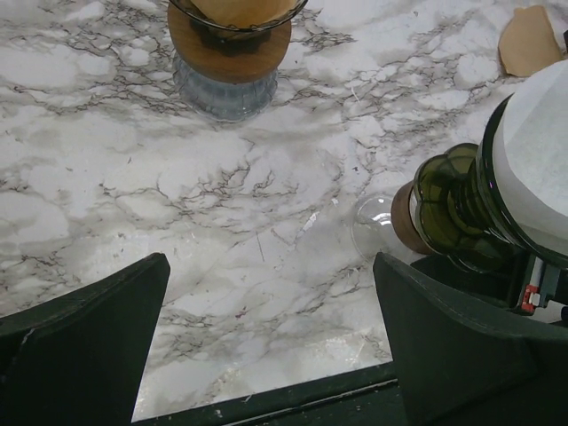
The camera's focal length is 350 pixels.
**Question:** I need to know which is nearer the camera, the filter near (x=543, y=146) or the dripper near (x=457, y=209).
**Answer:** The filter

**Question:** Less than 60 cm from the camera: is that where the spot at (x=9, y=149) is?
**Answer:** Yep

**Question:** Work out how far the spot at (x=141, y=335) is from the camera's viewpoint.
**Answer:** 12.2 cm

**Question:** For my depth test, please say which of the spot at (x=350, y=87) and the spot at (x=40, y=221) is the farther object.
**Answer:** The spot at (x=350, y=87)

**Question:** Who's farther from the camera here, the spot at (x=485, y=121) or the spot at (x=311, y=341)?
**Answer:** The spot at (x=485, y=121)

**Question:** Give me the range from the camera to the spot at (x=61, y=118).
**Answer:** 34.4 cm

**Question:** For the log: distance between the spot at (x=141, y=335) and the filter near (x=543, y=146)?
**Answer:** 19.1 cm

